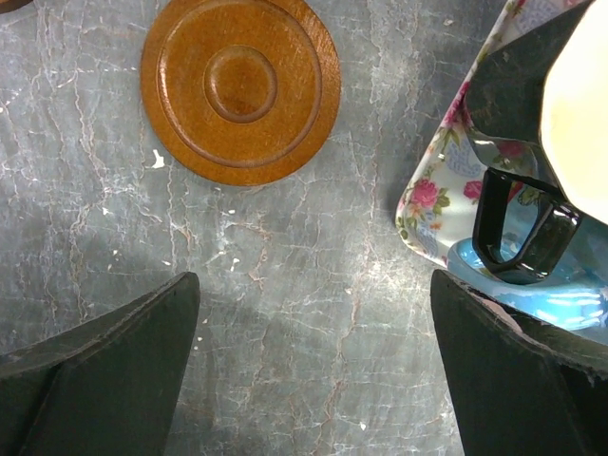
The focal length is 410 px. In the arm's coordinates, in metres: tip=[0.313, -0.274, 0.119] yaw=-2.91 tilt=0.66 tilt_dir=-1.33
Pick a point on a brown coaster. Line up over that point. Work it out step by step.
Brown coaster: pixel (239, 64)
Going straight down, the gripper lands at: (315, 221)
Error right in the image ≈ -0.040 m
Error up in the image ≈ 0.091 m
Image right, in the arm's axes = (cos(yaw), sin(yaw)) = (cos(-2.91), sin(-2.91)) = (-0.973, -0.230)
Image up, in the arm's axes = (-sin(yaw), cos(yaw)) = (0.230, -0.973)
Move = error right · image right + error up · image up = -0.040 · (-0.973, -0.230) + 0.091 · (0.230, -0.973) = (0.060, -0.079) m
Goal = tip + move = (0.313, -0.274) + (0.060, -0.079) = (0.373, -0.353) m
Distance to move = √(0.060² + (-0.079)²) = 0.099 m
Lined up already (within 0.02 m)? 0.099 ≥ 0.02, so no
